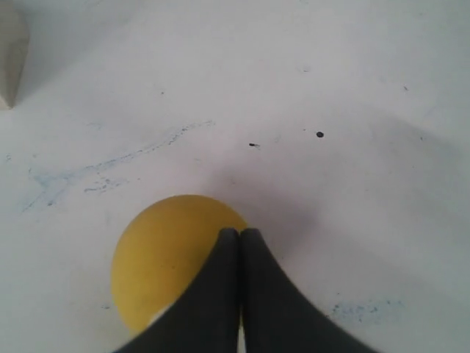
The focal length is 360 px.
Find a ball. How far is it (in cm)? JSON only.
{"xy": [164, 248], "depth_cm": 12.4}
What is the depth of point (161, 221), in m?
0.132
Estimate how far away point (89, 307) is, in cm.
15.6
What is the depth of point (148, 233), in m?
0.130
